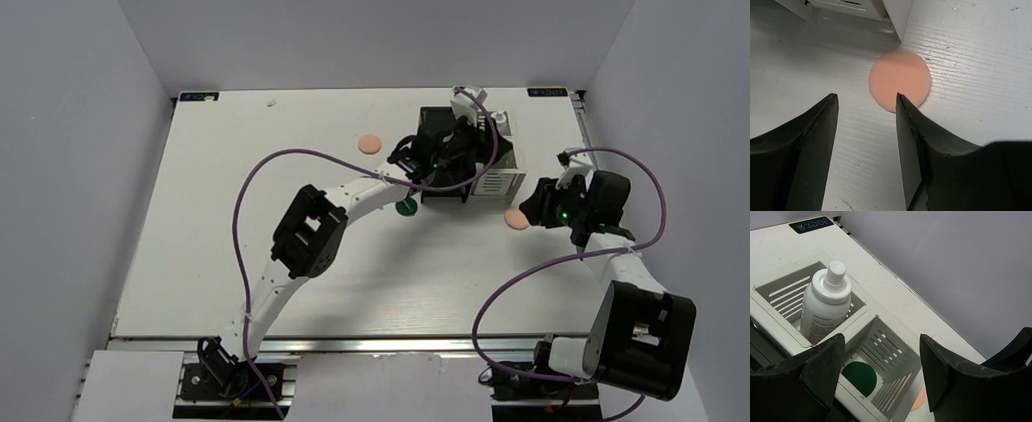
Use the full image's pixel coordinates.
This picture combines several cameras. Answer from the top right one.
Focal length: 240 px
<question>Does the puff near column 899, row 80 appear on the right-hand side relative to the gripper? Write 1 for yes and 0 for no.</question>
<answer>1</answer>
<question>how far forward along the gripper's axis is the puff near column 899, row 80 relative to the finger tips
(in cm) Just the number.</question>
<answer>5.9</answer>
